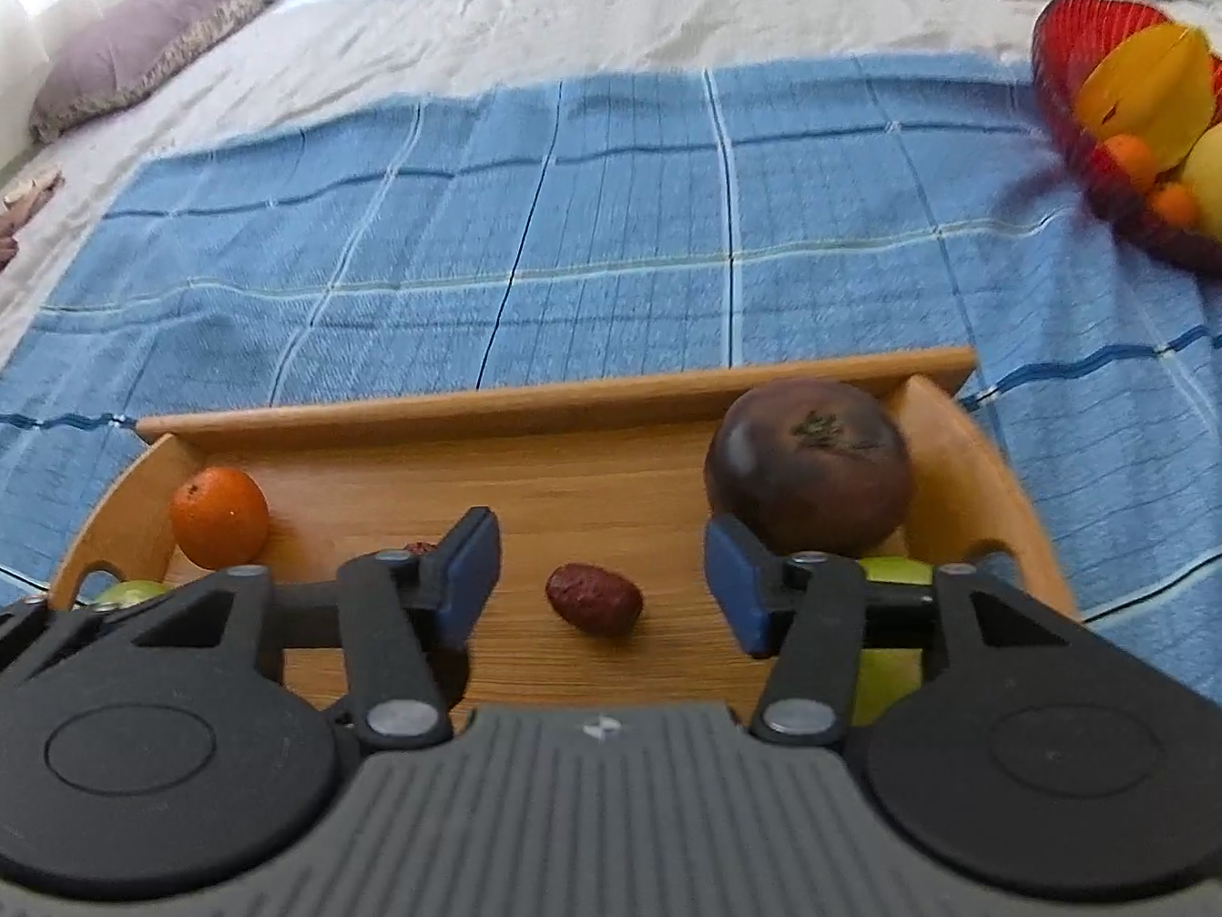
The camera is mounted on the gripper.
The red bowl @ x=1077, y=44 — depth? approx. 31.4 cm
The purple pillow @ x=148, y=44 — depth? approx. 91.8 cm
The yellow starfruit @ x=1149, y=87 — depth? approx. 27.5 cm
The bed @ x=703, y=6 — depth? approx. 61.1 cm
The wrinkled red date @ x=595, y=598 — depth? approx. 19.5 cm
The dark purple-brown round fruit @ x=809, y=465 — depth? approx. 18.5 cm
